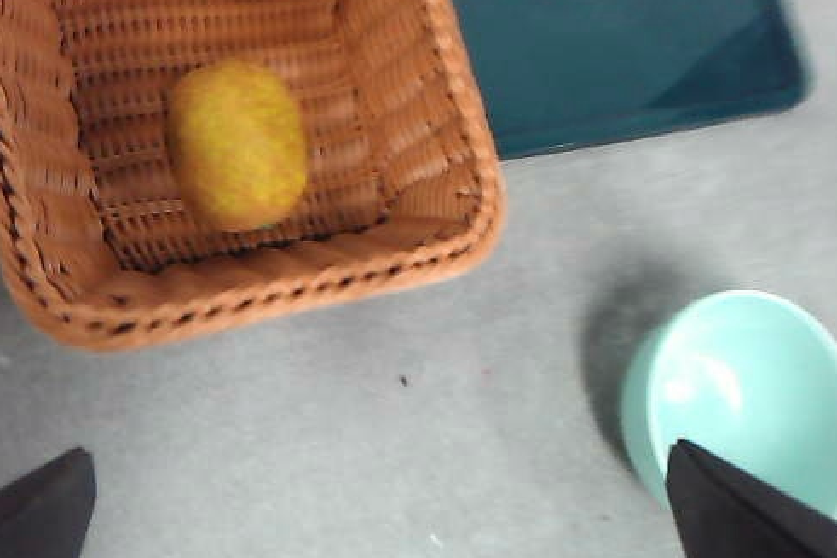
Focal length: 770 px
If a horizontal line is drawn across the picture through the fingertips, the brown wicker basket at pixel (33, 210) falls above it.
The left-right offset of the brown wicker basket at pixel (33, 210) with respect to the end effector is 12.5 cm to the left.
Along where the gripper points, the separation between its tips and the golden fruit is 19.9 cm.
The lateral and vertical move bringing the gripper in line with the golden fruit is 5.9 cm to the left and 1.3 cm up.
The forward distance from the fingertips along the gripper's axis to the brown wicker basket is 16.1 cm.
